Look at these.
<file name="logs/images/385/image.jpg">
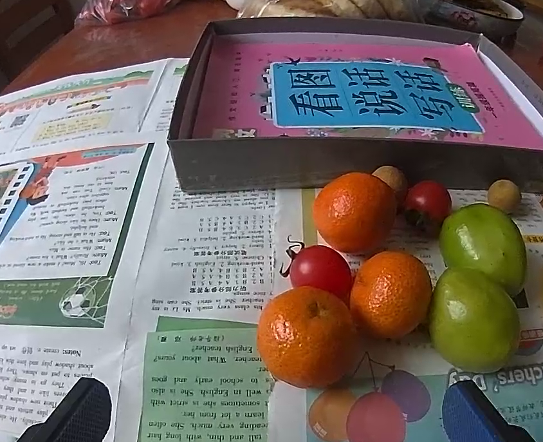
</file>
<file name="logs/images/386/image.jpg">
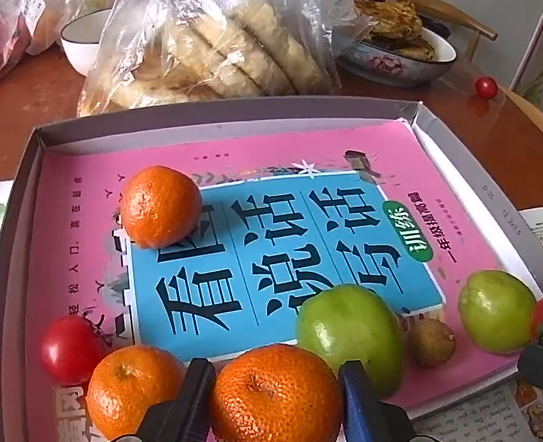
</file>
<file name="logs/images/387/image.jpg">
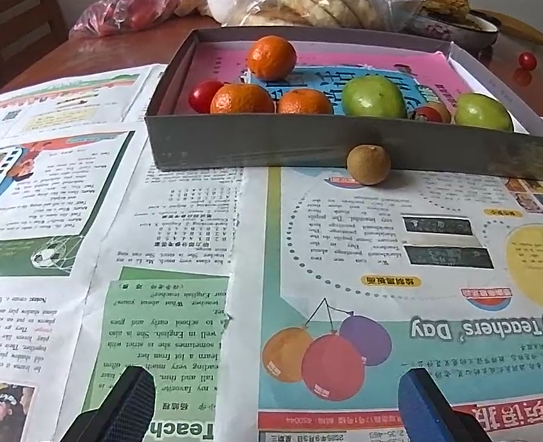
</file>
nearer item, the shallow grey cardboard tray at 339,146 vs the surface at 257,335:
the surface at 257,335
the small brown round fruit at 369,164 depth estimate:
237 mm
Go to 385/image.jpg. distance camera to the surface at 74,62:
439 mm
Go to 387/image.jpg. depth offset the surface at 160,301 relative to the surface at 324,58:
-226 mm
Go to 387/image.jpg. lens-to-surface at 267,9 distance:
414 mm
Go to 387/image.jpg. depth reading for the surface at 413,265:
198 mm
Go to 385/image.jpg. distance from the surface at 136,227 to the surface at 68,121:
176 mm
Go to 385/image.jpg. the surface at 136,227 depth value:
231 mm
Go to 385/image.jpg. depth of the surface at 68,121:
329 mm
